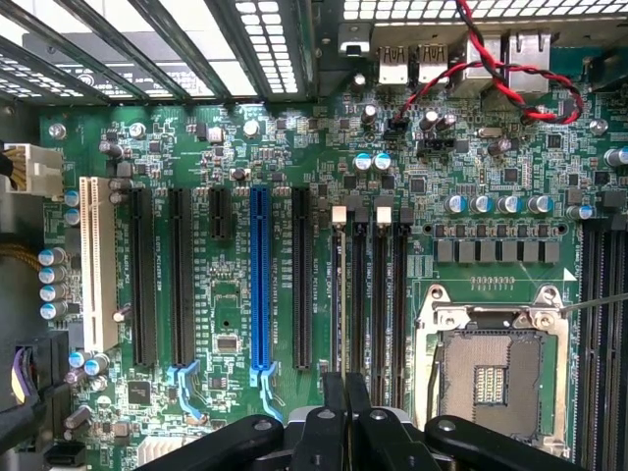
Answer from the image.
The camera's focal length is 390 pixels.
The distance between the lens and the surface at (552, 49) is 17.3 centimetres.
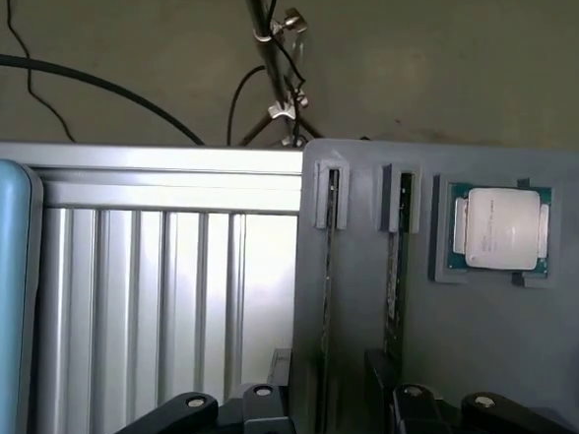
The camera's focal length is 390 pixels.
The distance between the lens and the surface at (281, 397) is 9.9 centimetres.
